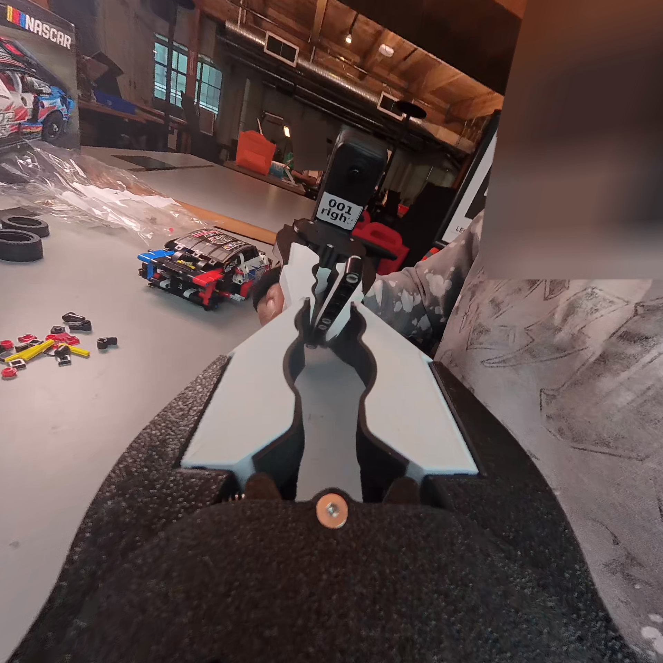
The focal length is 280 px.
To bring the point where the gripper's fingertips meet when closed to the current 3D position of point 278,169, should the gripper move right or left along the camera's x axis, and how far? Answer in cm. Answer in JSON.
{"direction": "left", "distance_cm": 55.6}

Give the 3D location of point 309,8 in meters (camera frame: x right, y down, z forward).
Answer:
(-0.368, -5.411, 4.664)

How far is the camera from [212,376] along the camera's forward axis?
8.7 centimetres

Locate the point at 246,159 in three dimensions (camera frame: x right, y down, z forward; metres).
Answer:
(-0.767, -1.543, 2.498)

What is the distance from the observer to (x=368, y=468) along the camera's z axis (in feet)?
0.25

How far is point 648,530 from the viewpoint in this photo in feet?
0.54

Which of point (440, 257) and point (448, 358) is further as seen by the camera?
point (440, 257)

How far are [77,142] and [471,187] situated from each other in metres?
0.83

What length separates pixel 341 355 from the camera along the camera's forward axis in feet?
1.23

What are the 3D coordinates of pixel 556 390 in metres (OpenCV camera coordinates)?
(0.173, 0.045, 0.215)

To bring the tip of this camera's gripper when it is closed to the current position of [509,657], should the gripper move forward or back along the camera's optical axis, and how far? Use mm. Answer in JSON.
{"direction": "back", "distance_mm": 116}

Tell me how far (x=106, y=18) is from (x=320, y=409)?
19.239 feet

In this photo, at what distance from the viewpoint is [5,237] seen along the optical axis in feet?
1.05

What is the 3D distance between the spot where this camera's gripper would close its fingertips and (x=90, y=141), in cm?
404.4

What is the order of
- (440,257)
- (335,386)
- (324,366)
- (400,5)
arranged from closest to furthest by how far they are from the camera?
(335,386) → (324,366) → (440,257) → (400,5)

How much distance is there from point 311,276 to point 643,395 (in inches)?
8.98

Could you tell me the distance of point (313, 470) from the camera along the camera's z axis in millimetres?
224

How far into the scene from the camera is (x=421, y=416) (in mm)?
75

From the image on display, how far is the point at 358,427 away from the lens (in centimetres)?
7.5

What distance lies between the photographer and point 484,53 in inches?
128.20

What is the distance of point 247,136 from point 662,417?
3.03 meters

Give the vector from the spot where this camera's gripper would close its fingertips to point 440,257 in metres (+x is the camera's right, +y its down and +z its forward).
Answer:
(0.163, -0.096, 0.263)

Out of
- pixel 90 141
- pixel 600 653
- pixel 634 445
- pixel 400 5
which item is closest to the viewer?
pixel 600 653

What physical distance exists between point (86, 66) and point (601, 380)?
3.79 meters

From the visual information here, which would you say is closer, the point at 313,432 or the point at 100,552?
the point at 100,552

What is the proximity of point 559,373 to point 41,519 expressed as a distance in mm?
343

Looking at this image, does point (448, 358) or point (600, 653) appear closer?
point (600, 653)
